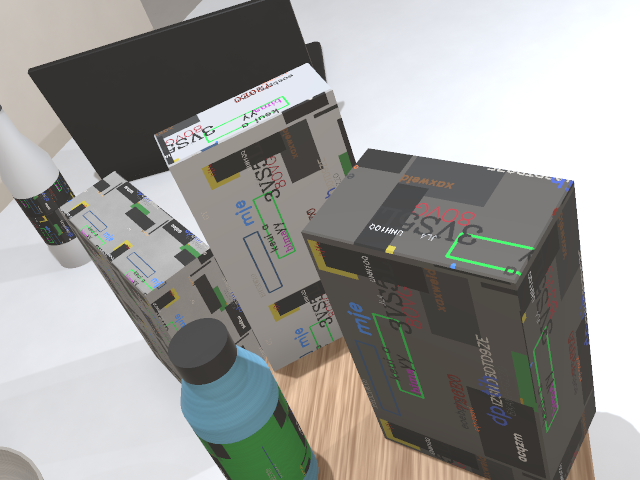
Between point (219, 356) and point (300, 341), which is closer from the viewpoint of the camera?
point (219, 356)

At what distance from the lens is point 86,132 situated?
1.025 m

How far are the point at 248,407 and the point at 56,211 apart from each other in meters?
0.628

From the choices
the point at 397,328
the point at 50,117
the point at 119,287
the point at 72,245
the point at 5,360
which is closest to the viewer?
the point at 397,328

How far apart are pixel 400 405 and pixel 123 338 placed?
52.6 cm

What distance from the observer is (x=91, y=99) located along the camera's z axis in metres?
0.988

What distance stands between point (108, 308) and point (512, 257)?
69.5 cm

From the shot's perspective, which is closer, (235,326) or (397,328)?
(397,328)

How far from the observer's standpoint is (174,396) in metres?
0.792

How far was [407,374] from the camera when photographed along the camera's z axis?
38.7 cm

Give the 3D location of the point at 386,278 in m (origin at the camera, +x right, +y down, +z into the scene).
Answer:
(0.028, 0.016, 0.338)

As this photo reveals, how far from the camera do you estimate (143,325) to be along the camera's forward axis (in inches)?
29.05

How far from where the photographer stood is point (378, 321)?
1.202ft

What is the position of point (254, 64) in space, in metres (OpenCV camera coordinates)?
(-0.079, -0.213, 0.974)

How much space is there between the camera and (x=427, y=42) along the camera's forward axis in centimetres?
114.4

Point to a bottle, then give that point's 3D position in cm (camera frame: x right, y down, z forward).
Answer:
(238, 407), at (-3.9, 8.0, 38.2)

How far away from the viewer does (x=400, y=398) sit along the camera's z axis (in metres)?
0.409

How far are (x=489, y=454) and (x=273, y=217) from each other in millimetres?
168
